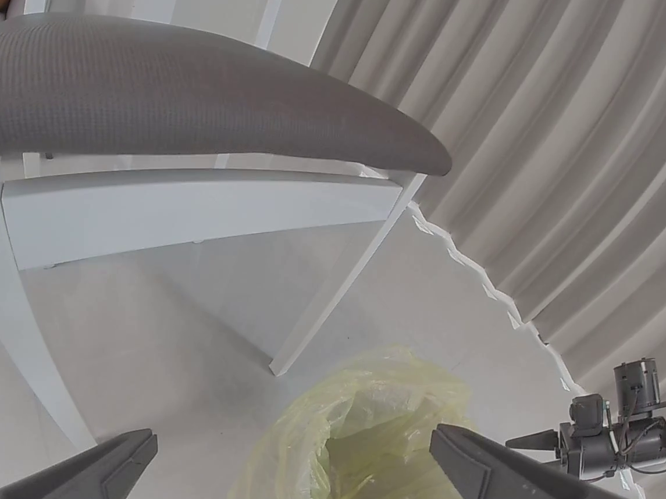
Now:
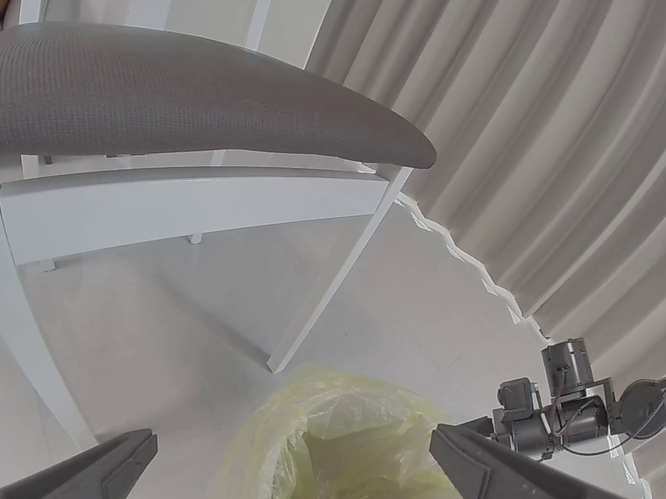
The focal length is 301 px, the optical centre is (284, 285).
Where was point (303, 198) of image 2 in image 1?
[320, 203]
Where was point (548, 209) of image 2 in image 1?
[550, 215]
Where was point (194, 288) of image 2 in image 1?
[196, 289]
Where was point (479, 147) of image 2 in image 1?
[483, 151]
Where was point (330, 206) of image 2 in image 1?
[345, 211]
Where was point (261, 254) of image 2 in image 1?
[264, 255]
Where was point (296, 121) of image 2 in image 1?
[323, 125]
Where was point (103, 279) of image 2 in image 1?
[104, 277]
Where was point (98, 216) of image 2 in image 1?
[109, 219]
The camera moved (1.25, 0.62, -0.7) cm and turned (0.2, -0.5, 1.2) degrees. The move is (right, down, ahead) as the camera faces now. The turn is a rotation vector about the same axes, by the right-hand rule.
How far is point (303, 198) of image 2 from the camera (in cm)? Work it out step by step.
Match in image 1: (320, 203)
Lens distortion: small
Without the rotation = (320, 203) rotated by (-0.2, 0.5, -1.2) degrees = (321, 203)
Parallax in x = 321 − 303 = 18 px
Pixels from centre = 321 − 284 = 37 px
Depth = (focal length × move right − pixels from centre × move ahead) ÷ parallax = (301 × 1.25 − 37 × (-0.7)) ÷ 18 = (376.25 − (-25.9)) ÷ 18 = 402.15 ÷ 18 = 22.3 cm
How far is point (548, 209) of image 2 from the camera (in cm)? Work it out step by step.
Match in image 1: (550, 215)
Lens distortion: too large to triangulate
Estimated depth ≈ 94.1 cm
